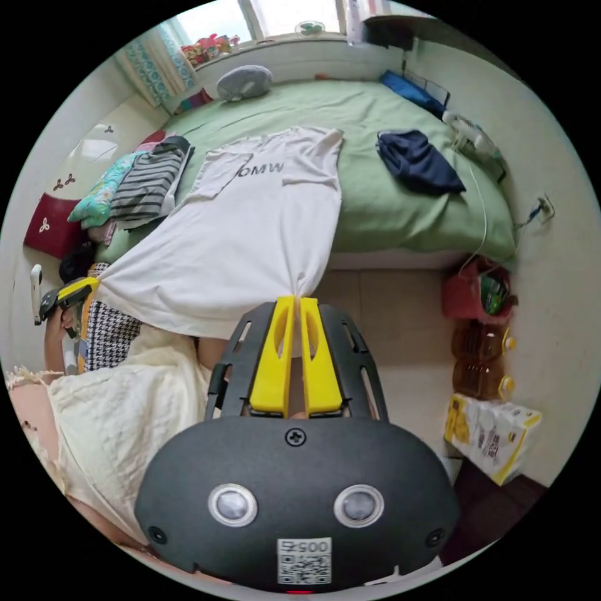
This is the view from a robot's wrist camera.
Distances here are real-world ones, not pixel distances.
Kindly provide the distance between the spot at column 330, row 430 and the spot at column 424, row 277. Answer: 1.089 m
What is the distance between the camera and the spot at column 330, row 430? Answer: 0.047 m
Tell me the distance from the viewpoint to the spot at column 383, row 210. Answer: 0.415 m
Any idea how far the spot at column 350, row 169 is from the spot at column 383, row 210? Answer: 0.171 m
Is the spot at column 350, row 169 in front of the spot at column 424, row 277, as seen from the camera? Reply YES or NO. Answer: YES
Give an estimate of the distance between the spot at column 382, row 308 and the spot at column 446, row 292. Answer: 0.397 m
